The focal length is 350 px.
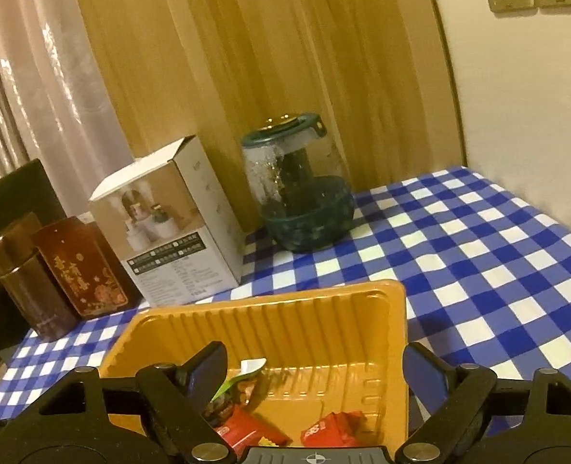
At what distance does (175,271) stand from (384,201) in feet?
1.03

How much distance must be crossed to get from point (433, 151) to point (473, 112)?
97 mm

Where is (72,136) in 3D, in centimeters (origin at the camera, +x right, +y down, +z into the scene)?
(-89.6, -41.2, 128.4)

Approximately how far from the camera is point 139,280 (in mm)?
450

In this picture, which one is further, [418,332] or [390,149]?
[390,149]

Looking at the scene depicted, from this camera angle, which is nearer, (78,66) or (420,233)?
(420,233)

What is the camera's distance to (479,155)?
0.51 meters

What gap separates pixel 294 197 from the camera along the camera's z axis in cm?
42.9

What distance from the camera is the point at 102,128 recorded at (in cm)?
129.4

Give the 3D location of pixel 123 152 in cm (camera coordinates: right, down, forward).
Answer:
(-66.9, -33.7, 136.0)

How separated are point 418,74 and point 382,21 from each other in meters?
0.10

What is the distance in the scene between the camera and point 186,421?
6.5 cm

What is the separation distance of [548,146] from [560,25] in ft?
0.49

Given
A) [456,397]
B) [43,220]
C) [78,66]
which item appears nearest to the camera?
[456,397]

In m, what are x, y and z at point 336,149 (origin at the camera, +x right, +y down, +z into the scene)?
(0.061, -0.103, 0.435)

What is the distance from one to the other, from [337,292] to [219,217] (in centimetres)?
24.5

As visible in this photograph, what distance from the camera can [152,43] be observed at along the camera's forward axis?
44.5cm

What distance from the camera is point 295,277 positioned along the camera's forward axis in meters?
0.43

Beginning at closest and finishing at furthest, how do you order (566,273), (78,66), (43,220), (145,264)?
(566,273)
(145,264)
(43,220)
(78,66)

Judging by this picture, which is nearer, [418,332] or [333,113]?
[418,332]

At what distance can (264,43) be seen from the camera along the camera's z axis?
461mm

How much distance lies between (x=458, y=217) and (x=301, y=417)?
316 millimetres

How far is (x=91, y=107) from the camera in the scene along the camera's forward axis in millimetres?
1251
